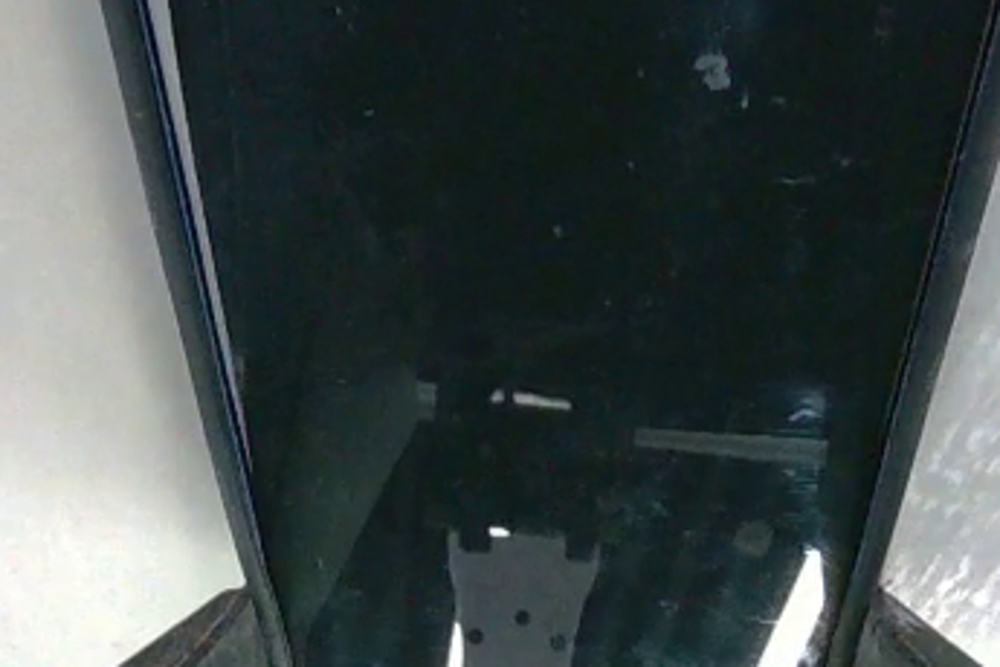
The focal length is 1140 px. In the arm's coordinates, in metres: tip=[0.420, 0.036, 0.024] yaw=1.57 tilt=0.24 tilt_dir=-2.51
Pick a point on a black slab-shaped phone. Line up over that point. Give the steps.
Black slab-shaped phone: pixel (569, 111)
Where the gripper would land: (560, 620)
Gap right in the picture: about 0.003 m
Gap up in the picture: about 0.072 m
Picture right, in the arm's axes = (cos(yaw), sin(yaw)) = (cos(1.57), sin(1.57)) = (0.001, 1.000)
Picture up, in the arm's axes = (-sin(yaw), cos(yaw)) = (-1.000, 0.001)
Move = gap right * picture right + gap up * picture up = 0.003 * (0.001, 1.000) + 0.072 * (-1.000, 0.001) = (-0.072, 0.003) m
Goal = tip + move = (0.420, 0.036) + (-0.072, 0.003) = (0.348, 0.039) m
Distance to move = sqrt((-0.072)^2 + 0.003^2) = 0.072 m
Already lined up (within 0.02 m)? 0.072 >= 0.02, so no
